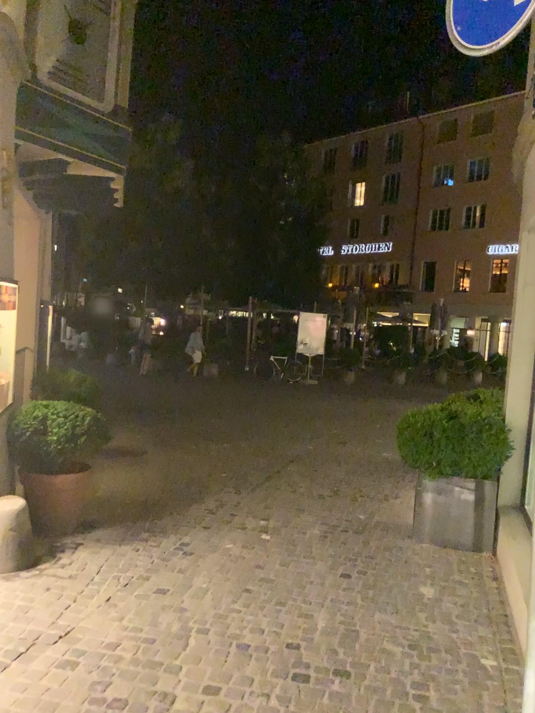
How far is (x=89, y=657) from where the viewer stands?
9.36ft

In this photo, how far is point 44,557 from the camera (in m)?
4.08

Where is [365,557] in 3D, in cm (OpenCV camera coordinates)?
(72, 153, 436)

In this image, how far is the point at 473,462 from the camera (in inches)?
179

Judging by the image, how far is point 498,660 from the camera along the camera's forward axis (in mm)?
3037

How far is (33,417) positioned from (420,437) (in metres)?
3.05

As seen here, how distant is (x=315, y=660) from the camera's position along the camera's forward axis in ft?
9.63

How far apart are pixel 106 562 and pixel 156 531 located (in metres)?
0.67

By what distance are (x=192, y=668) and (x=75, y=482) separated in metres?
2.11

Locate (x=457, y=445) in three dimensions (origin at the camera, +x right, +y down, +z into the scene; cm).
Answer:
(149, 76, 466)

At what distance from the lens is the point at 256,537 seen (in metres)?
4.63

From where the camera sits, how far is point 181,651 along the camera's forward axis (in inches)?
116

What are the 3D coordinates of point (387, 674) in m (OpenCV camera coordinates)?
(0.58, 1.56, 2.86)

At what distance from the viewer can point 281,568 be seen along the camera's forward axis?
407cm

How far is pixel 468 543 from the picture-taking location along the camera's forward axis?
4711 mm
